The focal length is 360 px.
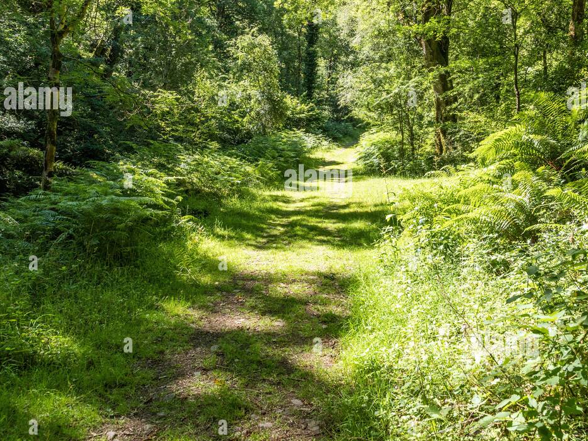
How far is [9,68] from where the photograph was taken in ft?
37.5

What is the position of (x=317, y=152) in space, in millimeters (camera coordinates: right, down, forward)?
(1666, -4622, 24013)

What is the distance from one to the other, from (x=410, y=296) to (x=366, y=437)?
6.55 feet

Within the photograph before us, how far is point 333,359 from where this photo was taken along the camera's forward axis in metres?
4.14

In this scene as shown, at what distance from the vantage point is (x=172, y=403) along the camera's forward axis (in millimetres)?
3550

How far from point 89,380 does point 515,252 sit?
4.98 metres

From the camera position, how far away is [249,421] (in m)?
3.27

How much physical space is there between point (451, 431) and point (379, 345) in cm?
133

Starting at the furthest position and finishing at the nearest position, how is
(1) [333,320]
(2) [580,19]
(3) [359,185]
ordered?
1. (3) [359,185]
2. (2) [580,19]
3. (1) [333,320]

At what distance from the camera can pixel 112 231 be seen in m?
6.24

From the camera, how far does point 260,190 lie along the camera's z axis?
1305 centimetres

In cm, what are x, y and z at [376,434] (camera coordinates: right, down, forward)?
(67, 170, 284)

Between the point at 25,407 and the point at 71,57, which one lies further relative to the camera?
the point at 71,57

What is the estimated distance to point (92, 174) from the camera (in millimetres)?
8232

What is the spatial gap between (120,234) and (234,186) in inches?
236

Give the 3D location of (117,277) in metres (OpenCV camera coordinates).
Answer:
(-2.71, 0.88, 5.75)

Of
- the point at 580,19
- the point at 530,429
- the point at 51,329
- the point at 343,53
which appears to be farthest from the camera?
the point at 343,53

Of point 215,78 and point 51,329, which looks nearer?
point 51,329

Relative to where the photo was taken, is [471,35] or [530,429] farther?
[471,35]

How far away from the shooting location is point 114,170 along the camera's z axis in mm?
9112

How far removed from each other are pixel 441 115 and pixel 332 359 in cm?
980

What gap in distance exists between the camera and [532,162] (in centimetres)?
602

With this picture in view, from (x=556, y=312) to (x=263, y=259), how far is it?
551cm
